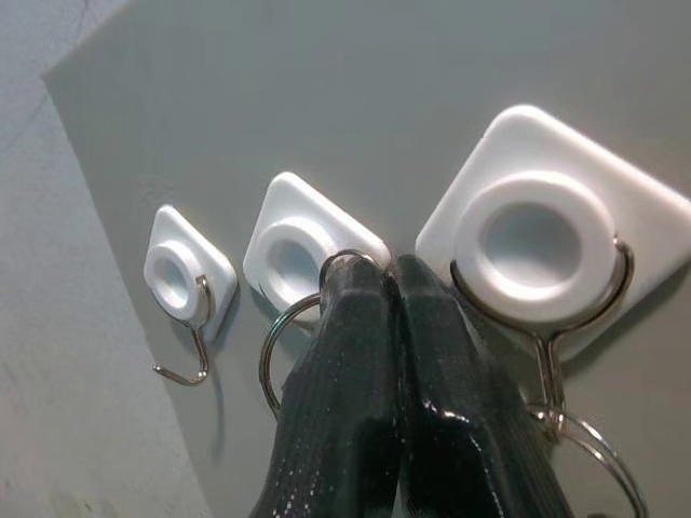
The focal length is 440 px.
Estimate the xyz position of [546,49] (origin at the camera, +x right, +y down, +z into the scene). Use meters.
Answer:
(0.037, -0.037, 0.079)

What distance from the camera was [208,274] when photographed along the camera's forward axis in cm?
14.3

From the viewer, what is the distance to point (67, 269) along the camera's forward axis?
0.21 meters

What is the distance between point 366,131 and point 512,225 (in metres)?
0.04

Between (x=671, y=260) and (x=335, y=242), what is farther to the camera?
(x=335, y=242)

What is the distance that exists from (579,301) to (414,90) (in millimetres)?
54

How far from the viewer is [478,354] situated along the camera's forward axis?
0.07 m

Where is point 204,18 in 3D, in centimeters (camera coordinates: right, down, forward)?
(-3.9, -6.6, 12.1)

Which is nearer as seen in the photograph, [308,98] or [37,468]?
[308,98]

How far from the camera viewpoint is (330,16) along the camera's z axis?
100 mm

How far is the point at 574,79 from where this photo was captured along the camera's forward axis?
78 millimetres

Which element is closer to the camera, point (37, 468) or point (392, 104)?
point (392, 104)

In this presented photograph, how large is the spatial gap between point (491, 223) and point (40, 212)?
21.9 centimetres

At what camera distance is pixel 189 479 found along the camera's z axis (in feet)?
0.66

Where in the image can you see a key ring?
(279, 348)

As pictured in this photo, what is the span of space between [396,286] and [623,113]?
5.1 centimetres

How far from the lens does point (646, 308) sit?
7.9cm

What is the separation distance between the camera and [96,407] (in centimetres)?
24.2
